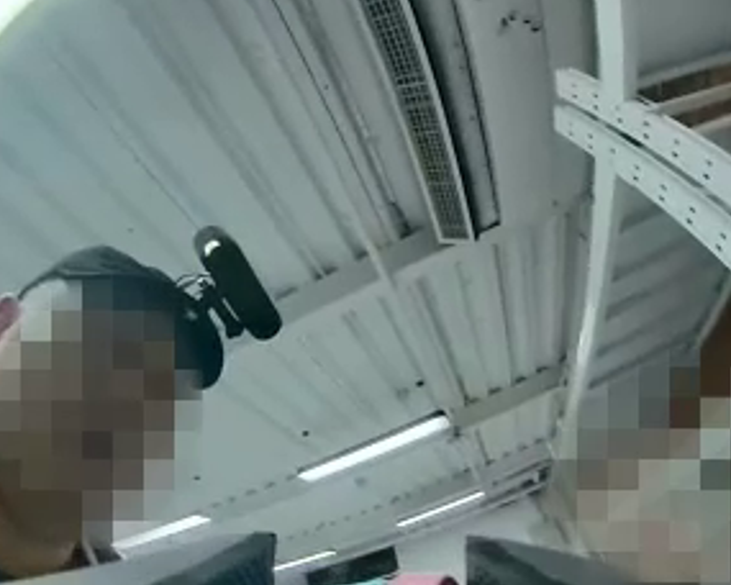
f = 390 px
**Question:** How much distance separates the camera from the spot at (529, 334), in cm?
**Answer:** That's 291.8 cm.

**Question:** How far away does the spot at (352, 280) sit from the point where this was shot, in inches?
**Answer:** About 77.3 in.

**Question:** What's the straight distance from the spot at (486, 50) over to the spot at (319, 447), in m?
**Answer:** About 3.214 m.

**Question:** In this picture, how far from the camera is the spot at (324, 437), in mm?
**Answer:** Maybe 3218 mm.

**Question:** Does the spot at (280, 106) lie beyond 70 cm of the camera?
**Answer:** yes

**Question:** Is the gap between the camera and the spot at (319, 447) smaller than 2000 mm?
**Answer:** no

